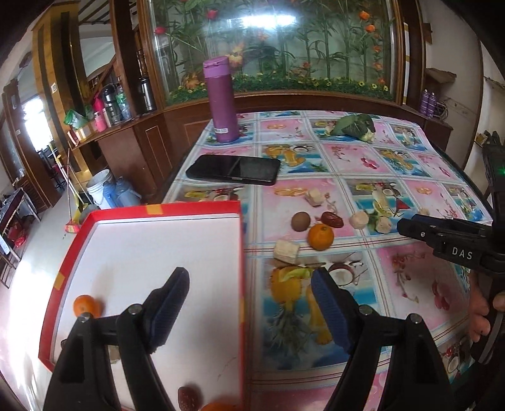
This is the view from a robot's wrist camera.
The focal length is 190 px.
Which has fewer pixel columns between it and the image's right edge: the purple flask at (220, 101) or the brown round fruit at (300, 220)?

the brown round fruit

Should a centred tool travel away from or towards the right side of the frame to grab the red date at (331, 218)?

towards

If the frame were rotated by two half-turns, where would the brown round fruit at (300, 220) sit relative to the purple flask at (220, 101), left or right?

right

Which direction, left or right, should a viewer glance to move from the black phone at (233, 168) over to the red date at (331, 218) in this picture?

right

